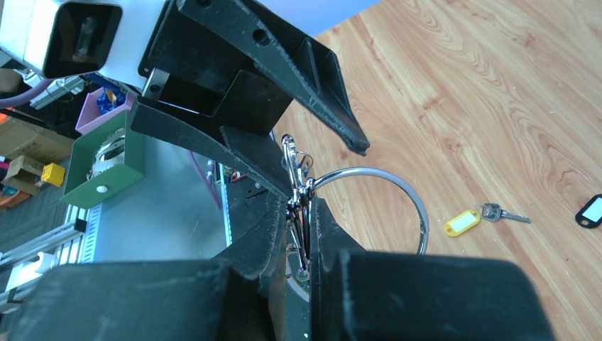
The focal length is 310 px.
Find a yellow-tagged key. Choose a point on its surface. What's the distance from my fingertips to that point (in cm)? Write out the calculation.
Where the fingertips would meet: at (285, 205), depth ≈ 14.9 cm
Yellow-tagged key: at (458, 225), depth ≈ 40.1 cm
Forward = object depth − fingertip depth = 40.1 − 14.9 = 25.2 cm
Right of the fingertips ≈ 21.9 cm
Down from the fingertips ≈ 5.7 cm
Distance = √(forward² + right² + down²) = √(25.2² + 21.9² + 5.7²) = 33.9 cm
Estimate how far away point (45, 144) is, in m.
2.35
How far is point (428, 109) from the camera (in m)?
0.51
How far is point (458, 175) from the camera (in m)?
0.44
